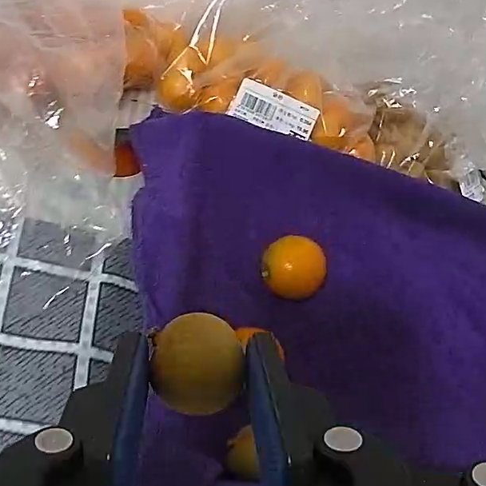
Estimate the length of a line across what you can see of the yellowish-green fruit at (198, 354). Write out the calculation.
True size: about 2.6 cm
Edges: (198, 312), (198, 416)
Size in the image = 416 - 312 = 104 px
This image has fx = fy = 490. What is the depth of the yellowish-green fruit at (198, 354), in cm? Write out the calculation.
Depth = focal length * true size / size in the image = 490 * 2.6 / 104 = 12.2 cm
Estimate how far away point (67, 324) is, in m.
0.216
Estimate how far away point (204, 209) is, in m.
0.253
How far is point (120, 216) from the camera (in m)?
0.261
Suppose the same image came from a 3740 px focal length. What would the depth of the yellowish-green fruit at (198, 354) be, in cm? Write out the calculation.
Depth = focal length * true size / size in the image = 3740 * 2.6 / 104 = 93.5 cm
